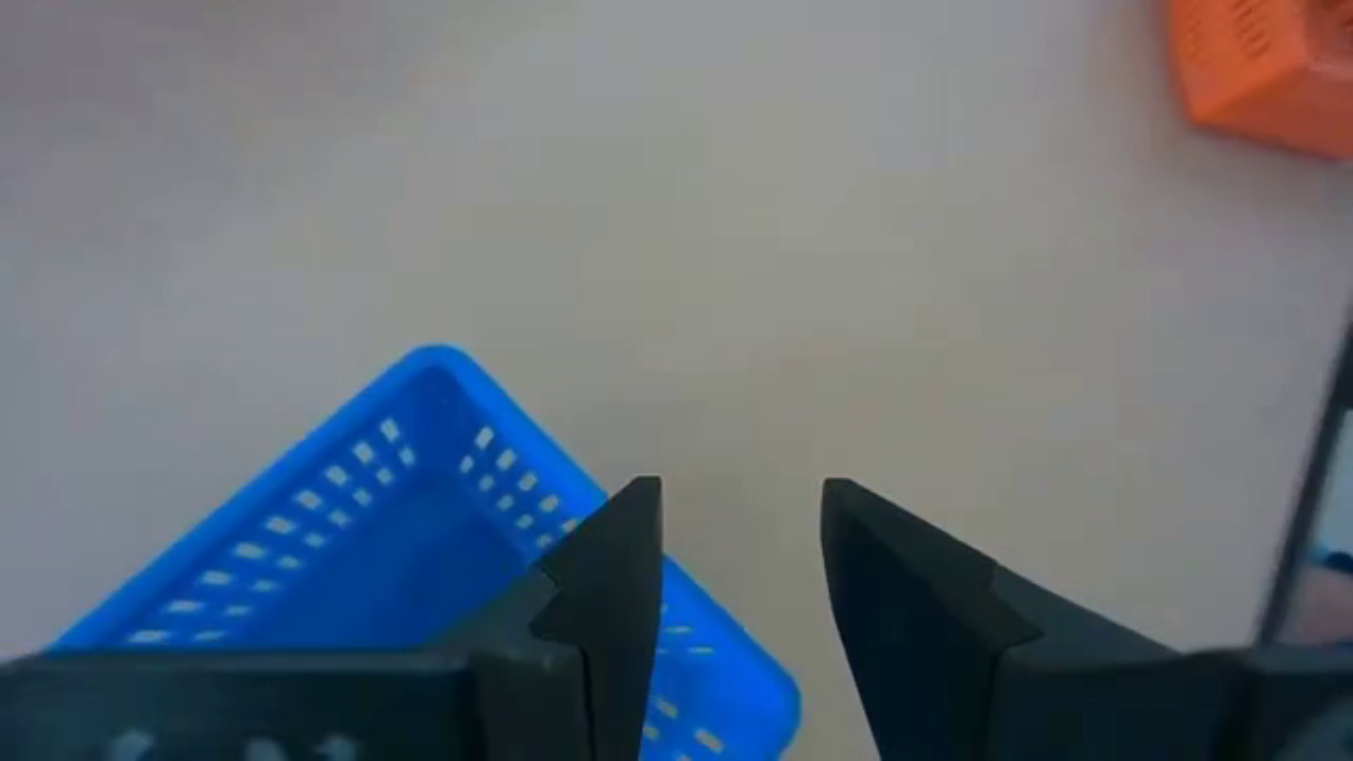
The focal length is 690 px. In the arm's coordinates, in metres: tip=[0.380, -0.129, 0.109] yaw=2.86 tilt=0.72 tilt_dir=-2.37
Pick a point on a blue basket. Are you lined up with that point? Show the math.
Blue basket: pixel (430, 489)
Spot straight below the gripper: (582, 536)
Gap right in the image ~ -0.043 m
Gap up in the image ~ 0.012 m
Image right, in the arm's axes = (cos(yaw), sin(yaw)) = (cos(2.86), sin(2.86)) = (-0.961, 0.278)
Image up, in the arm's axes = (-sin(yaw), cos(yaw)) = (-0.278, -0.961)
Move = gap right * image right + gap up * image up = -0.043 * (-0.961, 0.278) + 0.012 * (-0.278, -0.961) = (0.038, -0.023) m
New position = tip + move = (0.380, -0.129) + (0.038, -0.023) = (0.418, -0.152) m
Distance to move = sqrt(0.038**2 + (-0.023)**2) = 0.044 m
Lined up (within 0.02 m)? 0.044 >= 0.02, so no
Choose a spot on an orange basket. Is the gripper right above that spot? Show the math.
Orange basket: pixel (1261, 51)
Spot straight below the gripper: (582, 536)
Gap right in the image ~ 0.281 m
Gap up in the image ~ 0.209 m
Image right, in the arm's axes = (cos(yaw), sin(yaw)) = (cos(2.86), sin(2.86)) = (-0.961, 0.278)
Image up, in the arm's axes = (-sin(yaw), cos(yaw)) = (-0.278, -0.961)
Move = gap right * image right + gap up * image up = 0.281 * (-0.961, 0.278) + 0.209 * (-0.278, -0.961) = (-0.328, -0.123) m
New position = tip + move = (0.380, -0.129) + (-0.328, -0.123) = (0.052, -0.252) m
Distance to move = sqrt((-0.328)**2 + (-0.123)**2) = 0.350 m
Lined up (within 0.02 m)? 0.350 >= 0.02, so no
